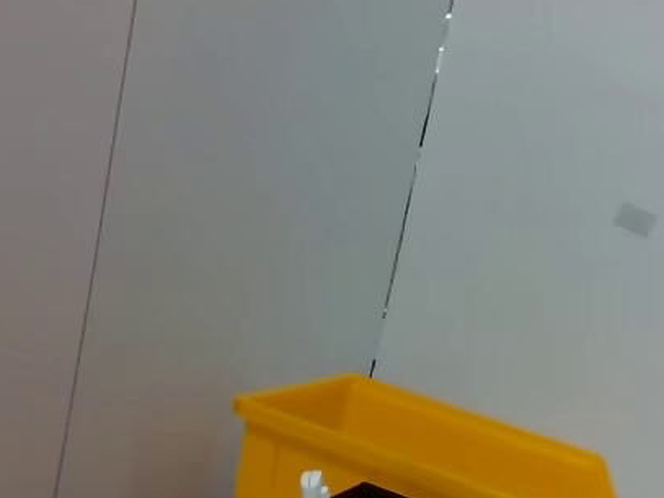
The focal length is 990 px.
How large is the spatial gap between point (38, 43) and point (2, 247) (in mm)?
100

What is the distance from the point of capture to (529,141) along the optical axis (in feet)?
2.809

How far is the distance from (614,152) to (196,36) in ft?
1.302

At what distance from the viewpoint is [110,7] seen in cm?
52.2

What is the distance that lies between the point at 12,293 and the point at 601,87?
527 millimetres

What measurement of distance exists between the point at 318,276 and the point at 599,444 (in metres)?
0.285

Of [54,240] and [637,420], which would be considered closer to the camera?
[54,240]

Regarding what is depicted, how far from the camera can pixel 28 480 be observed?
542 millimetres

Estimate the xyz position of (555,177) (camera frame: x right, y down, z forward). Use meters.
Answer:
(0.190, -0.061, 0.848)

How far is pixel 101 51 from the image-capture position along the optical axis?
1.713 ft

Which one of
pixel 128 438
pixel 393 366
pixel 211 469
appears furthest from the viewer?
pixel 393 366

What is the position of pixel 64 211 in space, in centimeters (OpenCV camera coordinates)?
(-13.9, -1.9, 52.3)

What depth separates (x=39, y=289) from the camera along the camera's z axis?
1.704 feet

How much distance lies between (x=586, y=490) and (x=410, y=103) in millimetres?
387

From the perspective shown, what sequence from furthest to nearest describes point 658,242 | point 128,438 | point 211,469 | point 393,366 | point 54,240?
1. point 393,366
2. point 658,242
3. point 211,469
4. point 128,438
5. point 54,240

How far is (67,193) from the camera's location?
522mm

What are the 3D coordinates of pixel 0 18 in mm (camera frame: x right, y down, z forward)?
(-150, -104, 463)

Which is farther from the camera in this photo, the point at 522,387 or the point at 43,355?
the point at 522,387

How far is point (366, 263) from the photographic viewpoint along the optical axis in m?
0.851

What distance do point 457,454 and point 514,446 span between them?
3.9 centimetres

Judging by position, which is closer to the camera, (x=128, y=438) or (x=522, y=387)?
(x=128, y=438)

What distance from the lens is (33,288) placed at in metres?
0.516

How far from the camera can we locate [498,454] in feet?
2.025
